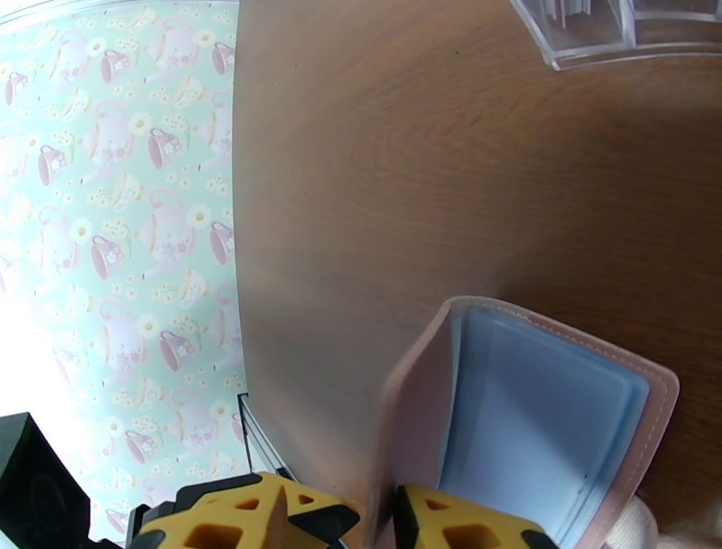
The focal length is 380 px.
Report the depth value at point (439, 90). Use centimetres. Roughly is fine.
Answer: 14 centimetres
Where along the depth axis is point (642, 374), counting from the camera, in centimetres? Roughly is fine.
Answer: 8 centimetres
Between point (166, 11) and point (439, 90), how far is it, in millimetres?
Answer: 586 millimetres
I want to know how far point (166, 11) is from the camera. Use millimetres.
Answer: 414 millimetres
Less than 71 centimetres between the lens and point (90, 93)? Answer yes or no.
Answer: Yes
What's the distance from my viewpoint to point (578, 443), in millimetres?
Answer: 95 millimetres
